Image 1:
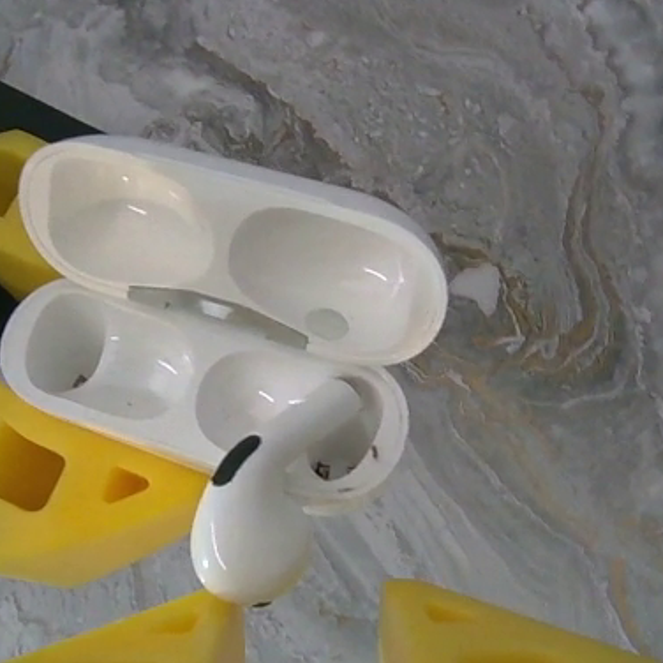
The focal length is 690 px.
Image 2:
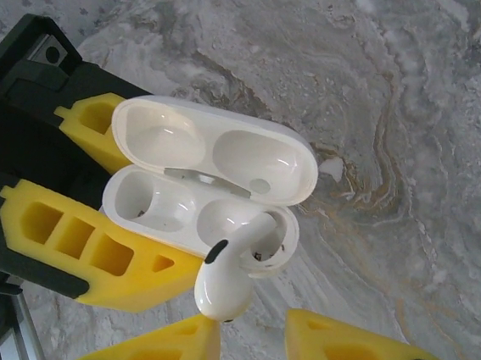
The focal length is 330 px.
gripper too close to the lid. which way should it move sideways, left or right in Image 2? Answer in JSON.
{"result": "right"}

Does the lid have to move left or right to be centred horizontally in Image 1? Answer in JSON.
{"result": "right"}

